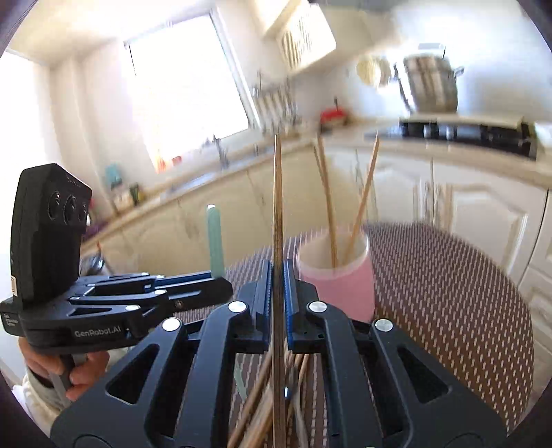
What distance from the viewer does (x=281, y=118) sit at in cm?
169.5

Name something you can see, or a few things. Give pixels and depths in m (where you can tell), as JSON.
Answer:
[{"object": "single chopstick", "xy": [277, 214]}, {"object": "cup", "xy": [340, 286], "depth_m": 0.194}]

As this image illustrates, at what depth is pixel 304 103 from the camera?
1.707 m

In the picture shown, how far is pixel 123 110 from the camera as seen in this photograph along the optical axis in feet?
4.177

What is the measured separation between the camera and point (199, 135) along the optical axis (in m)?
1.600

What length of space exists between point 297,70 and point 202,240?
146.1 centimetres

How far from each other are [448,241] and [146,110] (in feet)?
6.695

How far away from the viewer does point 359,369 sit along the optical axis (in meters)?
0.045

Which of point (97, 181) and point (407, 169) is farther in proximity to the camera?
point (97, 181)

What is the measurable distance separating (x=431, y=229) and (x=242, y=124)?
1.724 metres

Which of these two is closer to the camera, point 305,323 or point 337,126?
point 305,323

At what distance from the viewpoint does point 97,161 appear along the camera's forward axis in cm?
129.7

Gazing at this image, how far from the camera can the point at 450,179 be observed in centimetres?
46.6

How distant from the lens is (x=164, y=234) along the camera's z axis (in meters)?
1.125

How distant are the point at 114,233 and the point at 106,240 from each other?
88 mm

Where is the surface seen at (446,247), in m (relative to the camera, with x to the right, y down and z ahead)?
(0.285, 0.060, 0.272)

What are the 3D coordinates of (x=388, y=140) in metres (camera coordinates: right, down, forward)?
(0.434, -0.282, 0.715)
